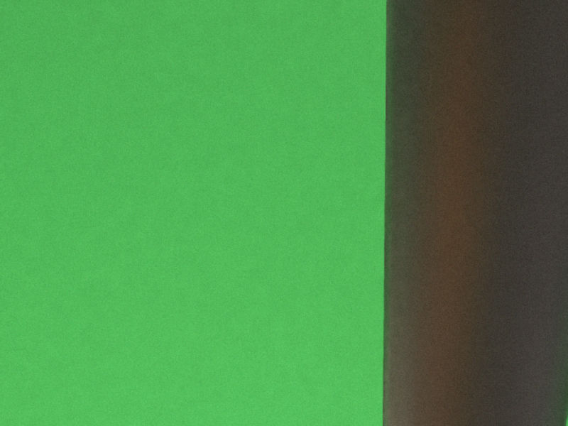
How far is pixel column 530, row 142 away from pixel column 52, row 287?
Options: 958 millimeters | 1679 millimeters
1679 millimeters
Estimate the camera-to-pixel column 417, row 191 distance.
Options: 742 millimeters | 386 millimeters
386 millimeters
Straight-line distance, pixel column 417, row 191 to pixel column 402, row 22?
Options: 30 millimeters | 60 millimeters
60 millimeters
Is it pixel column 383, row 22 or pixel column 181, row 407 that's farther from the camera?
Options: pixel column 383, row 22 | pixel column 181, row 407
pixel column 383, row 22
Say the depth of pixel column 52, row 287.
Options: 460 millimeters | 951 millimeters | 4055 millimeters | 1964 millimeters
1964 millimeters
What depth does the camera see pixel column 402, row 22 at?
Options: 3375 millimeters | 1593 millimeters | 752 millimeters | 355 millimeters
355 millimeters
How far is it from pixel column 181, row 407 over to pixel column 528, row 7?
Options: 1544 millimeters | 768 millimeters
1544 millimeters
